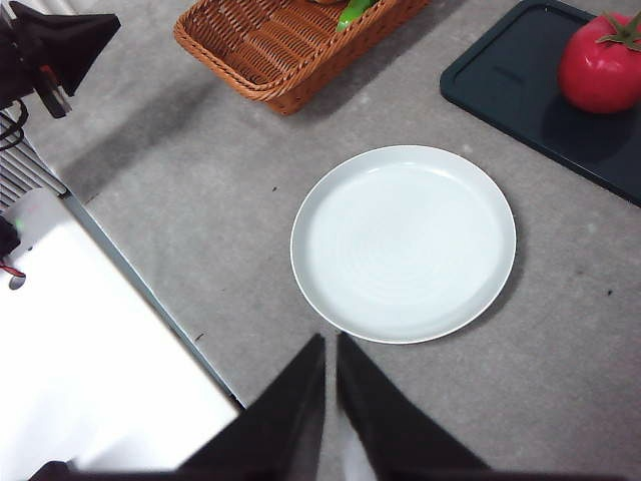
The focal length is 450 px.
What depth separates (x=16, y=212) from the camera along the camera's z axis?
52.0 cm

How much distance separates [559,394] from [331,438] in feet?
0.541

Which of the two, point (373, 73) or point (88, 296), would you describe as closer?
point (88, 296)

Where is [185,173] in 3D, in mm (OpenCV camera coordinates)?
(-155, -71, 491)

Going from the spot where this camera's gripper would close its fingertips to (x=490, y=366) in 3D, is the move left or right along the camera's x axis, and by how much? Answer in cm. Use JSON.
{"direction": "right", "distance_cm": 11.8}

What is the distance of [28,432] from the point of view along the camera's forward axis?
393mm

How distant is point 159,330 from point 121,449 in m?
0.099

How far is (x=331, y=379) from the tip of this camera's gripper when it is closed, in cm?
24.6

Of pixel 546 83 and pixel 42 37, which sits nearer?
pixel 42 37

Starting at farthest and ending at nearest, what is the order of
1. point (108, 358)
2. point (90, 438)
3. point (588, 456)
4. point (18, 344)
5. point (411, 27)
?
point (411, 27), point (18, 344), point (108, 358), point (90, 438), point (588, 456)

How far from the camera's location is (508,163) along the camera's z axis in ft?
1.333

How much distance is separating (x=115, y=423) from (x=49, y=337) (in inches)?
4.71

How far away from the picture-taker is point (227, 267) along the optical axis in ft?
1.395

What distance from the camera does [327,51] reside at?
1.419ft

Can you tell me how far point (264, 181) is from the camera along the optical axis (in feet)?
1.514

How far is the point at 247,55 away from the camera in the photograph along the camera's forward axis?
54.6 cm

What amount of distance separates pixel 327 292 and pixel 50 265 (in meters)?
0.302

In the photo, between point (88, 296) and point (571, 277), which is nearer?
point (571, 277)

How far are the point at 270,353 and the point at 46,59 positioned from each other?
0.323 m

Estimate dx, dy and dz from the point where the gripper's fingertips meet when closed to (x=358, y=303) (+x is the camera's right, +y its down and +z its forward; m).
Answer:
(0.024, 0.024, 0.252)

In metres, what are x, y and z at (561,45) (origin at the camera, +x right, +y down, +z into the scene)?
(0.230, -0.192, 0.449)

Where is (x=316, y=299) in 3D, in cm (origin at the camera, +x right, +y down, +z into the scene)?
(-1.0, 5.0, 37.8)

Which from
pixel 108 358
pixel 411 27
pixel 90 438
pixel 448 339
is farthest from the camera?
pixel 411 27

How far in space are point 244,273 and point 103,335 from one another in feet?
0.470

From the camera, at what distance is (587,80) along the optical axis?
1.201 ft

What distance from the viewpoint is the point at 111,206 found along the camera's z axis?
0.493 meters

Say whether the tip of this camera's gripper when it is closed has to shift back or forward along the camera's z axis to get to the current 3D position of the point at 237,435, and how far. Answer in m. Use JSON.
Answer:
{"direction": "back", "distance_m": 0.048}
